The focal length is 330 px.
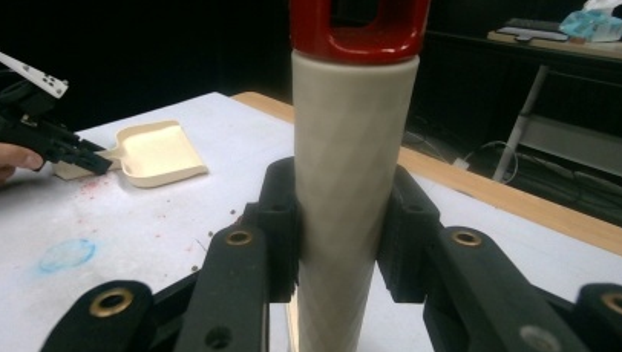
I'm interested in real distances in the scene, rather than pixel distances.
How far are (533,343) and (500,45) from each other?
113.9 centimetres

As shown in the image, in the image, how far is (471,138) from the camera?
1.752m

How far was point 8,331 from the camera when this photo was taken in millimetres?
263

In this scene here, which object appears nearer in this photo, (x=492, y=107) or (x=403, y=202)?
(x=403, y=202)

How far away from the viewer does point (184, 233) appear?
0.364 meters

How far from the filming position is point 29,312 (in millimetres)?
277

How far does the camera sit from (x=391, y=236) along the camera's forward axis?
3.26 inches

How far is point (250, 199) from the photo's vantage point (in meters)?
0.418

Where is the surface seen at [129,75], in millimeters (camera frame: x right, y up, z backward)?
(-639, 354, -1155)

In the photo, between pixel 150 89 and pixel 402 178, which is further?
pixel 150 89

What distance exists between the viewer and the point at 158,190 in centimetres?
42.7

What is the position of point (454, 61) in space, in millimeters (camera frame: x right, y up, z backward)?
(745, 594, -1737)

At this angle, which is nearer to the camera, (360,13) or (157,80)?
(157,80)

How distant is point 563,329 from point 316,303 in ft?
0.203

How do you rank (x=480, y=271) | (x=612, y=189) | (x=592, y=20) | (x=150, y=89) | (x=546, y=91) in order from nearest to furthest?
(x=480, y=271)
(x=592, y=20)
(x=150, y=89)
(x=546, y=91)
(x=612, y=189)

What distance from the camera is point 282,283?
0.271 ft

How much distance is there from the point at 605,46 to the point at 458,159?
0.852 m

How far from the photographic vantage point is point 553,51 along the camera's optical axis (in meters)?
0.908

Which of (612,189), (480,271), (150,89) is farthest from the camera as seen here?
(612,189)

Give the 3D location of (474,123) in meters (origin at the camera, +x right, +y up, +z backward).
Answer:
(0.838, 0.272, -1.719)

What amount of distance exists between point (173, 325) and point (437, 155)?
197.4 centimetres

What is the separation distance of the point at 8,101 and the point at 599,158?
1.844 m
